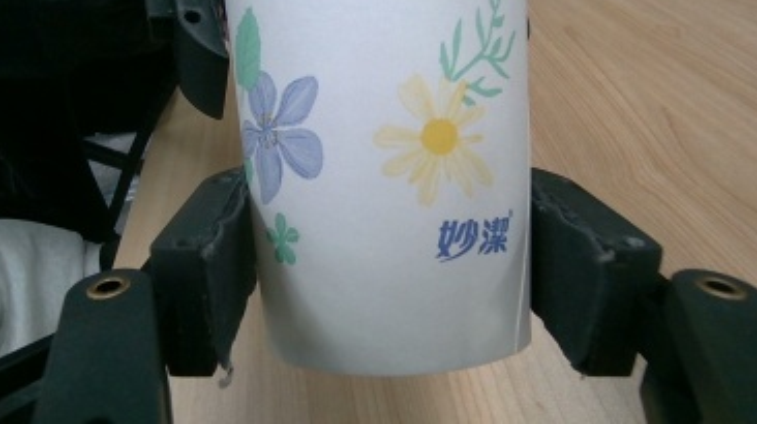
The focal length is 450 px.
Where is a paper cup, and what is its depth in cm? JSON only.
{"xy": [375, 13], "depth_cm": 6.5}
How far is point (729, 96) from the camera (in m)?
0.269
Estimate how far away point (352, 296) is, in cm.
7.2
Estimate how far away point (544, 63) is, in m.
0.331
